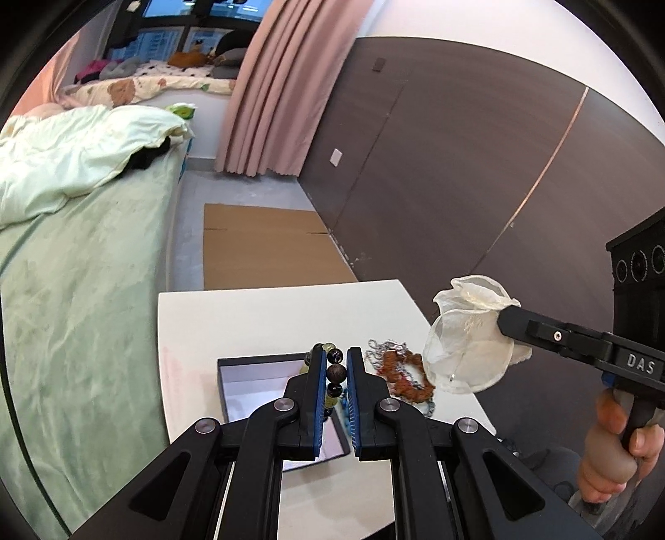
**If I'm looking through this camera, how far away is the spot at pixel column 516, row 161?**
53.6 centimeters

**The spot at pixel column 389, row 345 and the spot at pixel column 539, row 376: which of them is farther from the lens?**
The spot at pixel column 539, row 376

**Distance from camera to the spot at pixel column 338, row 307 minus distance to the spot at pixel column 409, row 433: what is it?**
34.6 centimeters

**Is the separation between the spot at pixel column 350, row 472 and the camera under 10 centimeters?**
Nope

**What depth does the camera see the spot at pixel column 258, row 270 at?**
103.3 centimeters

**How far is the spot at pixel column 350, row 472 from the spot at pixel column 409, row 433?**
23.5 centimeters

